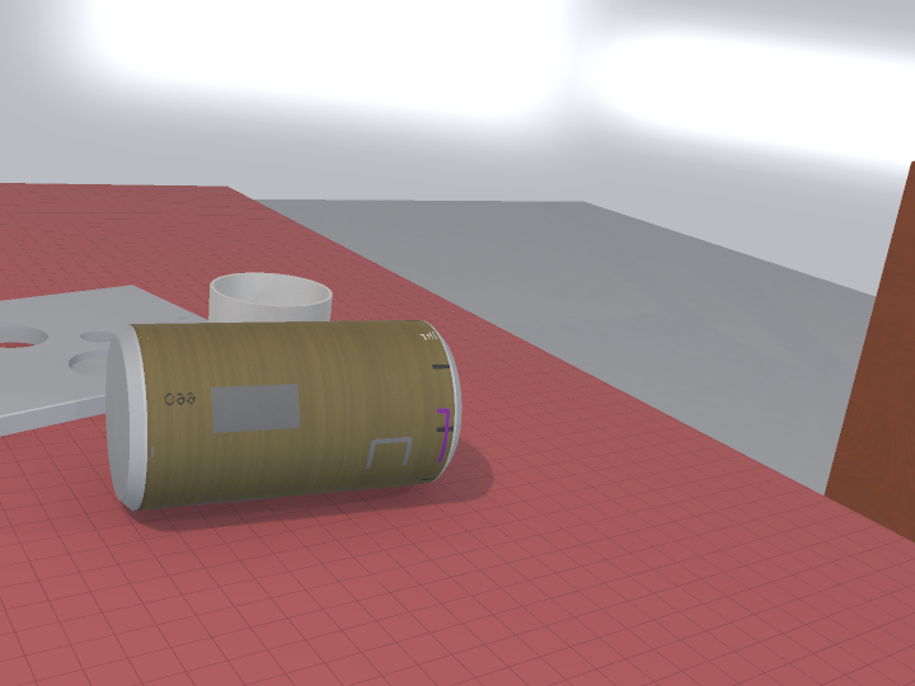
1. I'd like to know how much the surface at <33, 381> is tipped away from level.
0 degrees
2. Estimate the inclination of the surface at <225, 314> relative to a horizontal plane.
89 degrees
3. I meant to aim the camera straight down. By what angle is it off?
72 degrees
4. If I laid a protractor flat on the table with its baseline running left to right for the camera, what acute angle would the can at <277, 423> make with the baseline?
26 degrees
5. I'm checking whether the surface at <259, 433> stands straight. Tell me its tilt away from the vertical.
10 degrees
